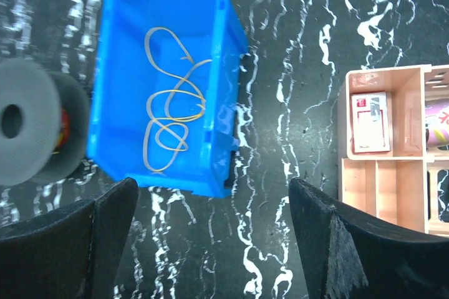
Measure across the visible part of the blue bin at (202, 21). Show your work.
True size ≈ 17.3 cm
Edge pixels: (94, 86), (236, 100)
Apparent size = √((236 - 94)² + (100 - 86)²) = 143 px
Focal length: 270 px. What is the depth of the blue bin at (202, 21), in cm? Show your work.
Distance from the camera = focal length · true size / apparent size = 270 · 17.3 / 143 = 32.7 cm
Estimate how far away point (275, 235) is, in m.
0.354
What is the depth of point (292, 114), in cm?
35.5
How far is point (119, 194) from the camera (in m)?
0.123
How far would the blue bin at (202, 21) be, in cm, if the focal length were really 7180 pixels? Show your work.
Distance from the camera = focal length · true size / apparent size = 7180 · 17.3 / 143 = 868.6 cm
